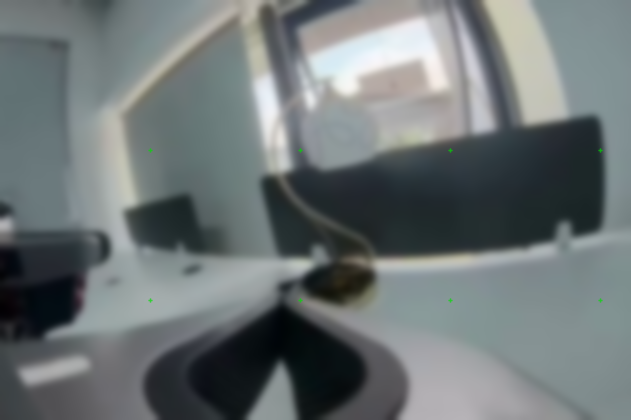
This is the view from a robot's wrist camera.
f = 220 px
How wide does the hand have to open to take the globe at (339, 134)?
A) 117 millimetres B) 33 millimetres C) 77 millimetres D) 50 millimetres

A

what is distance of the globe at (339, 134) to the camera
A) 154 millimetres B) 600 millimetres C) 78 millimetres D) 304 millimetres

D

